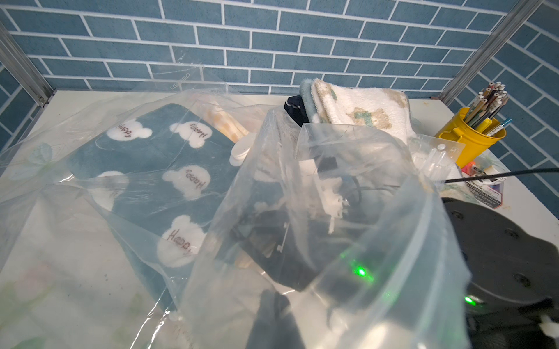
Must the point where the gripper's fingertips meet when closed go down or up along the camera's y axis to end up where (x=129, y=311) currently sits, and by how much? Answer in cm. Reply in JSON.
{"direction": "down", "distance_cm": 10.0}

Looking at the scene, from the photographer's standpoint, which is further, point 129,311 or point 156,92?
point 156,92

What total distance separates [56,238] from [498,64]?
108.5 centimetres

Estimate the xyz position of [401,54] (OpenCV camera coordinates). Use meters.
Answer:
(0.361, -0.346, 0.551)

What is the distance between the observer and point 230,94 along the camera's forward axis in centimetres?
52.7

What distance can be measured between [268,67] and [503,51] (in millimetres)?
666

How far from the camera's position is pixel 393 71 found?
0.59 m

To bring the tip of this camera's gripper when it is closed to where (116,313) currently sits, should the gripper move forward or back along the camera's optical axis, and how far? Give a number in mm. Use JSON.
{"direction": "forward", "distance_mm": 152}

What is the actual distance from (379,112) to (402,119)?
0.05m

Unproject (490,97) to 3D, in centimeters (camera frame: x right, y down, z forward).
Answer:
(37.9, -14.5, 34.2)

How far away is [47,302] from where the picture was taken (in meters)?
0.24

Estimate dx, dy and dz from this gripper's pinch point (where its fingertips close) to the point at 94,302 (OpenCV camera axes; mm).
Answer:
(-230, 89, 155)

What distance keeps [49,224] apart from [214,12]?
463 millimetres

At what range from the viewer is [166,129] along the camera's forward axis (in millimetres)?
402

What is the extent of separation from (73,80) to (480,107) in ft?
2.83

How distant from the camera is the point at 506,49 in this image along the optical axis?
21.57 inches

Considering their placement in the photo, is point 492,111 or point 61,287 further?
point 492,111

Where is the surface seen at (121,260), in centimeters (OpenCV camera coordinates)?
(-21.7, 9.9, 27.9)

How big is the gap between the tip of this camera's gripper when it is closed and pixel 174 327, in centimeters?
22.9

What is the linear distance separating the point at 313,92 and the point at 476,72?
0.63m

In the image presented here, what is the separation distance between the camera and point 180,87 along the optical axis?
1.698ft

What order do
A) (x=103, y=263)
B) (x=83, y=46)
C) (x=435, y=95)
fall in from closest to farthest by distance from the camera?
(x=103, y=263)
(x=83, y=46)
(x=435, y=95)

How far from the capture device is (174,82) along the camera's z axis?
19.85 inches

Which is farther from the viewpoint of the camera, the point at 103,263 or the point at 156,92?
the point at 156,92

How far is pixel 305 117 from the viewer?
41.6 centimetres

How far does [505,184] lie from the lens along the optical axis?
0.47 m

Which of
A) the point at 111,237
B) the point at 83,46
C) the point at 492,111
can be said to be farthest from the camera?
the point at 83,46
